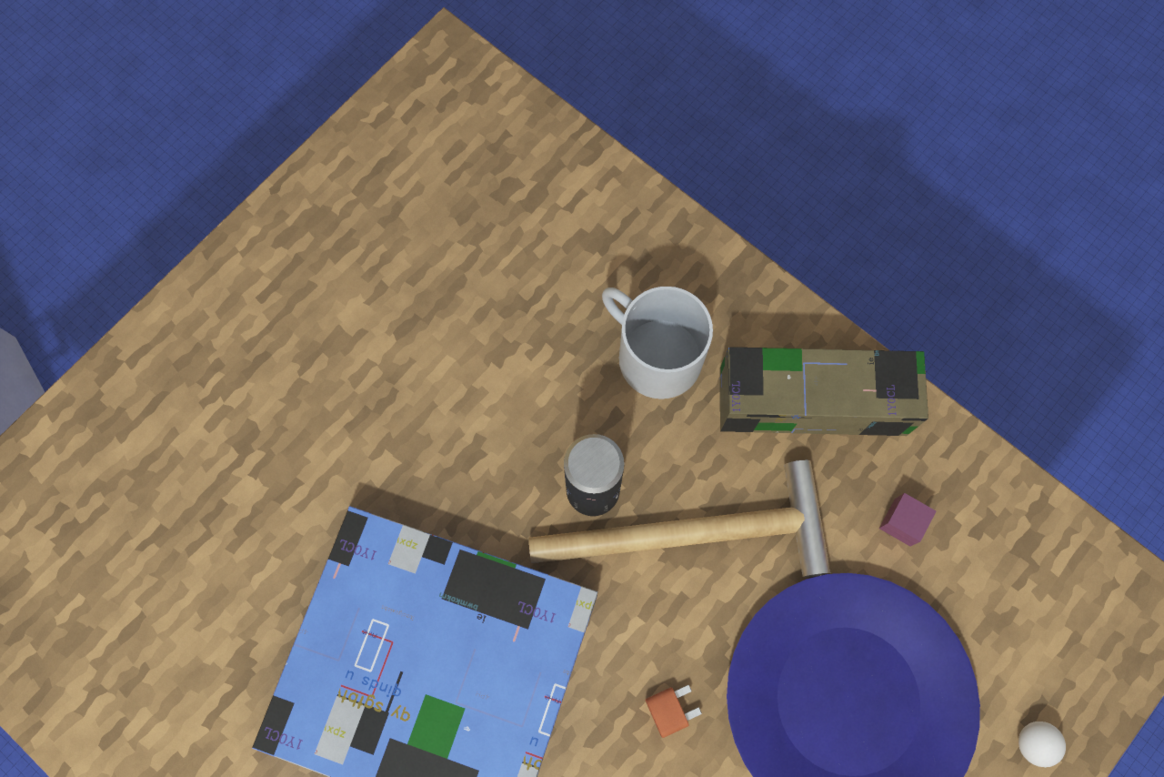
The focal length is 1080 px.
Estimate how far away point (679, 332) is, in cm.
111.1
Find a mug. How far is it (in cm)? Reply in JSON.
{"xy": [661, 339], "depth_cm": 110.9}
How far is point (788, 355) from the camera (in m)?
1.031
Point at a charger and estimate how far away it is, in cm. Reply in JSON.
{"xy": [670, 711], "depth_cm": 99.4}
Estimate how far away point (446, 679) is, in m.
0.979
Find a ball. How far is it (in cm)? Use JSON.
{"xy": [1042, 744], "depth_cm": 96.7}
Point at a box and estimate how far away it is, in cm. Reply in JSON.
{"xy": [425, 660], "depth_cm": 98.4}
